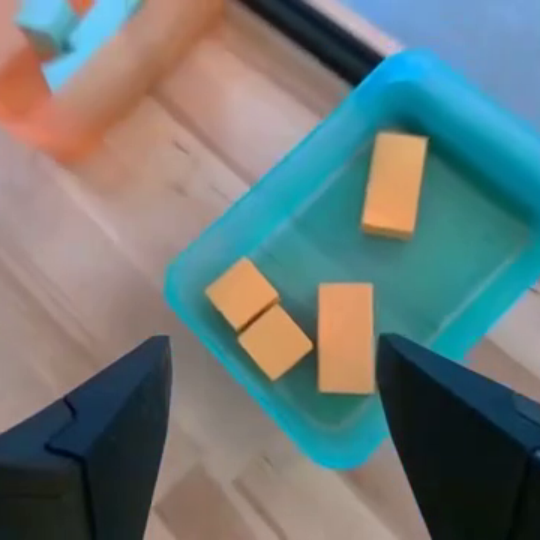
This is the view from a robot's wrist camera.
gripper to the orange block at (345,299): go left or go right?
Right
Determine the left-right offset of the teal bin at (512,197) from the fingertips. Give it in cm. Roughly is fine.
Right: 15 centimetres
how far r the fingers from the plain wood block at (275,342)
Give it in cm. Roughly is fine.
16 centimetres
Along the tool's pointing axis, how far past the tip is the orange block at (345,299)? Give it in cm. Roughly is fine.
16 centimetres
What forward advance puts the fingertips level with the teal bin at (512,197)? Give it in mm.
179 millimetres
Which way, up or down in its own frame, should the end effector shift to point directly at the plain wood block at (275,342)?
Down
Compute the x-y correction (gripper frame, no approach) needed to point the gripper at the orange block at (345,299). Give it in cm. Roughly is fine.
Right: 5 centimetres / down: 6 centimetres
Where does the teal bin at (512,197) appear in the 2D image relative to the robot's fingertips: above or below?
Above
